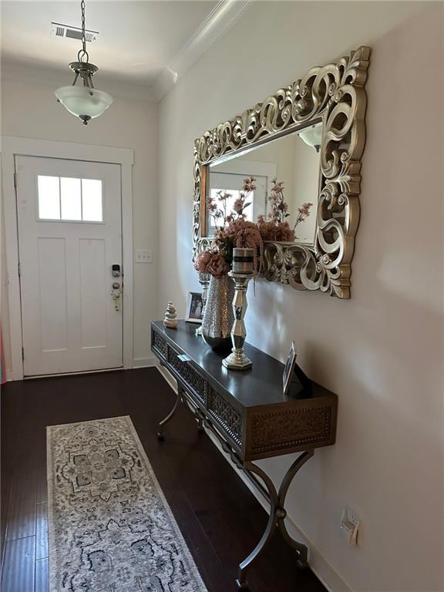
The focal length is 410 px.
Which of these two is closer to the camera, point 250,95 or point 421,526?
point 421,526

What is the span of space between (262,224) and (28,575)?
6.03 feet

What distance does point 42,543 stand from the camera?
6.05ft

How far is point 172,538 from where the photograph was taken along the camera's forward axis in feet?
6.22

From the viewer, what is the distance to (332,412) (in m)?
1.57

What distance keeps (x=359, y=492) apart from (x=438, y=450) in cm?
43

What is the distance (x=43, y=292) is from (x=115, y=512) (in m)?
2.39

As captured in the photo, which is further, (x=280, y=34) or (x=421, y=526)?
(x=280, y=34)

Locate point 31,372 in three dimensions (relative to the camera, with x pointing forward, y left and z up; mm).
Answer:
(3896, 1815, -733)

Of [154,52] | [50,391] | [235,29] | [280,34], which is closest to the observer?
[280,34]

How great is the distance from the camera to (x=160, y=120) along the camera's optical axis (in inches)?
156

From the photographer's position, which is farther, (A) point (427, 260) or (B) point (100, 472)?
(B) point (100, 472)

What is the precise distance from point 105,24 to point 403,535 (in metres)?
3.15

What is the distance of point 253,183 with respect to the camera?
214 centimetres

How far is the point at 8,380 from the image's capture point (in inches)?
150

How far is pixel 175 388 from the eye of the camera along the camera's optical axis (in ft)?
12.1

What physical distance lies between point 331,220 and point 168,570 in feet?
5.17

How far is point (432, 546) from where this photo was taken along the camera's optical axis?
1185 mm

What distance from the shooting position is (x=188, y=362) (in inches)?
80.0

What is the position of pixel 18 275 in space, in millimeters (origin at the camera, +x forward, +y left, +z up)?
(3736, 1860, 187)

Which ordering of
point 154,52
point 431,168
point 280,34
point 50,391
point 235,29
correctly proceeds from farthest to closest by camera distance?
point 50,391 > point 154,52 > point 235,29 > point 280,34 > point 431,168

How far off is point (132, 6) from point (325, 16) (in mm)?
1406

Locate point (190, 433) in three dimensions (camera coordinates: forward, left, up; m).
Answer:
(2.89, 0.22, -0.97)
